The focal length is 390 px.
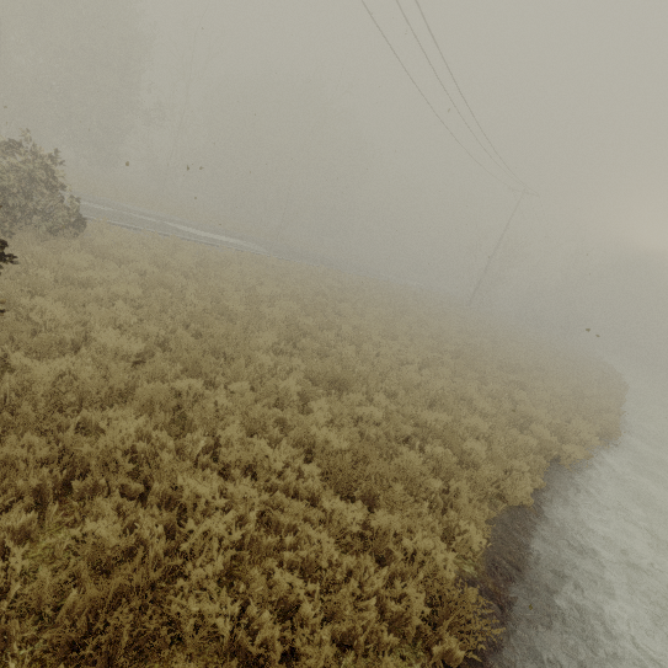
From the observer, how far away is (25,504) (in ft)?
11.9

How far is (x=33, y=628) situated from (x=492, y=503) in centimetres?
702

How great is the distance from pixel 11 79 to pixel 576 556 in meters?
32.9

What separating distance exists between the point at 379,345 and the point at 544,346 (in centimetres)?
2365

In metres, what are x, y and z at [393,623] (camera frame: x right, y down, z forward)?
(0.64, 3.17, 4.16)

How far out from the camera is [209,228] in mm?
27272

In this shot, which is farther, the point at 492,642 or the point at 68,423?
the point at 68,423

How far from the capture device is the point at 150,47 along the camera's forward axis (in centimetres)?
3286

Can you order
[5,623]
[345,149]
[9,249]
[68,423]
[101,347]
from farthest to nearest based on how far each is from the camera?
[345,149] → [9,249] → [101,347] → [68,423] → [5,623]

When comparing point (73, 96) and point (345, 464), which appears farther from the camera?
point (73, 96)

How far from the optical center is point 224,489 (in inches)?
190

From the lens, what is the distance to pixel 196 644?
10.5 feet

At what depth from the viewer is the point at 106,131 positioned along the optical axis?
3017 cm

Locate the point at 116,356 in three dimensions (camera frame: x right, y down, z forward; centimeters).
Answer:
(-395, 41, 696)

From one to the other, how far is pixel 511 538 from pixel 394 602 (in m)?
3.49

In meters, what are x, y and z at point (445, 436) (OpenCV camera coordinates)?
(2.29, 2.12, 8.11)

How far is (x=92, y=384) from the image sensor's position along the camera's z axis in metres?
5.53

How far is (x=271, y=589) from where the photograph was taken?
152 inches

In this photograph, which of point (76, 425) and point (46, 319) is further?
point (46, 319)

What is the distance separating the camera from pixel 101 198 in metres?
22.8

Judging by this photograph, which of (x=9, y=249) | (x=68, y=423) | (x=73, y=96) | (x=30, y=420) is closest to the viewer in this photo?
(x=30, y=420)
